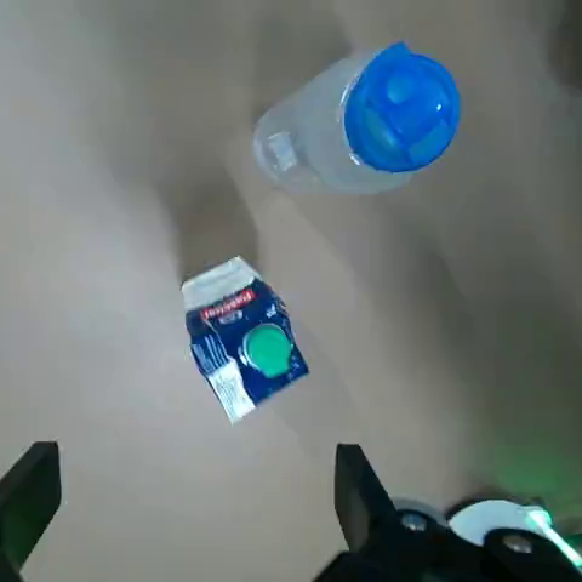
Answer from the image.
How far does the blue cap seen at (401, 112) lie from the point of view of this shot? Somewhere near 25.3 cm.
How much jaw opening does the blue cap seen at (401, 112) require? Looks like 6.4 cm.
